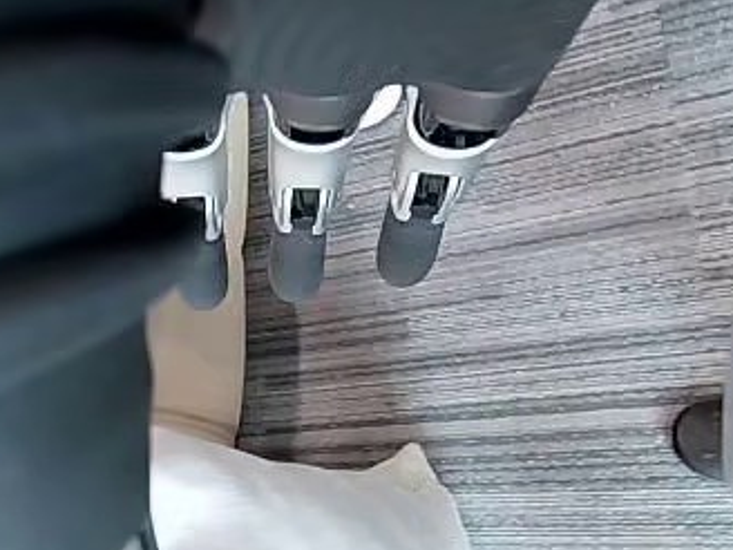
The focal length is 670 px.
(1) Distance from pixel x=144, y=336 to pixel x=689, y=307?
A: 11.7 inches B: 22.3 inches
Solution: B
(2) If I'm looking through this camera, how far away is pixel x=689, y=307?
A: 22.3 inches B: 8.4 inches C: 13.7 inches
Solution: A
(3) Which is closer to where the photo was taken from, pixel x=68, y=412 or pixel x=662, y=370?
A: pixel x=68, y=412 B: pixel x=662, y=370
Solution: A
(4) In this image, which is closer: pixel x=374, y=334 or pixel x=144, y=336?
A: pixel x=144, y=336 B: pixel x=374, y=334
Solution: A
